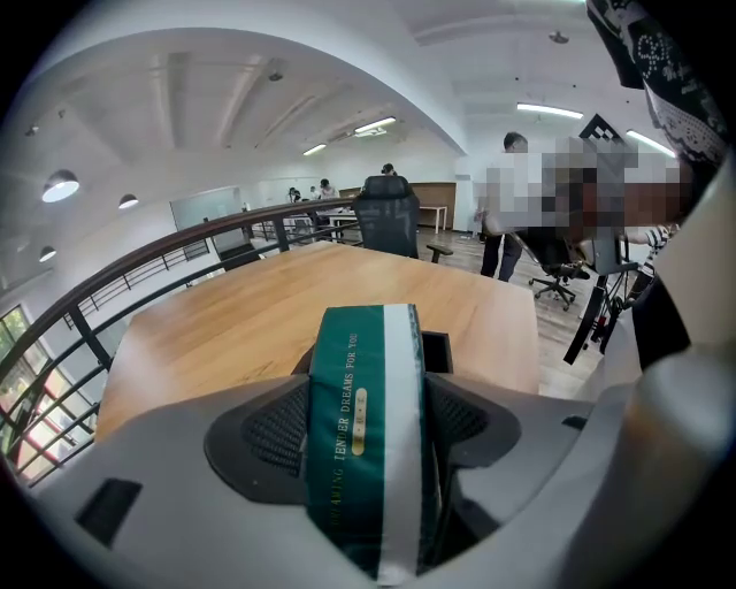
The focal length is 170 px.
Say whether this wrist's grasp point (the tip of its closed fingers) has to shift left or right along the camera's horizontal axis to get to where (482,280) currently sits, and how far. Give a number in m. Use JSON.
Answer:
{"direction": "right", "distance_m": 0.346}

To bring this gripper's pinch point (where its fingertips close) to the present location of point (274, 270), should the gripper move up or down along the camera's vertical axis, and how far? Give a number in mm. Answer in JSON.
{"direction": "up", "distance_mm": 134}

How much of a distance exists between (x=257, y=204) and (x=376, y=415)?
273.52 inches

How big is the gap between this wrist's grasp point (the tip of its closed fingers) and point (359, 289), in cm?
34.5

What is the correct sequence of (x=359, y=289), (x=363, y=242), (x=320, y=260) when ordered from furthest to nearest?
(x=363, y=242) → (x=320, y=260) → (x=359, y=289)

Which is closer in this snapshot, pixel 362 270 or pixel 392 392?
pixel 392 392

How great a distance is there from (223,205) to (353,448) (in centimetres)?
675.6

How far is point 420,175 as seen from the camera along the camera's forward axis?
4228 mm

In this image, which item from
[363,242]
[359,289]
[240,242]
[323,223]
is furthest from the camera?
[240,242]

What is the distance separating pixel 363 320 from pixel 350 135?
5.717m

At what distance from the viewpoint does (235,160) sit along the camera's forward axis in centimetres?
391.1

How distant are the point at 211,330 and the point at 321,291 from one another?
286 millimetres

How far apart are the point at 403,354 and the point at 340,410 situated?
4.3 cm

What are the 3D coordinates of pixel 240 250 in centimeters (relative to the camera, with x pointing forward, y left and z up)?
(477.3, 400.2, 136.5)

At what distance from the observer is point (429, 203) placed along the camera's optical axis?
177.30 inches

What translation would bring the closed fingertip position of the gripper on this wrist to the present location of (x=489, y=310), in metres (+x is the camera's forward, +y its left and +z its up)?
(0.233, -0.271, 0.014)

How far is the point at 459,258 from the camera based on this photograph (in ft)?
9.188

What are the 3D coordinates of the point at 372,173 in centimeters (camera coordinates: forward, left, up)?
(495.5, -19.8, 387.7)

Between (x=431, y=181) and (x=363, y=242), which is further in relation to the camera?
(x=431, y=181)

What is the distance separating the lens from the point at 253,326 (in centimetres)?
32.9

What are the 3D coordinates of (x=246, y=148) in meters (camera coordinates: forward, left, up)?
(3.995, 3.892, 4.707)

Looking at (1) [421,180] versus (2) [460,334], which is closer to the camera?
(2) [460,334]

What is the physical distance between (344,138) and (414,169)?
2.265 m

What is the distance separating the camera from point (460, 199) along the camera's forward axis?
387.5cm

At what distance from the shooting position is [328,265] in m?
0.616

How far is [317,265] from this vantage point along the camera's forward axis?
62.0 centimetres

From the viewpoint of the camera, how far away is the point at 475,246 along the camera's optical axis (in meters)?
3.382
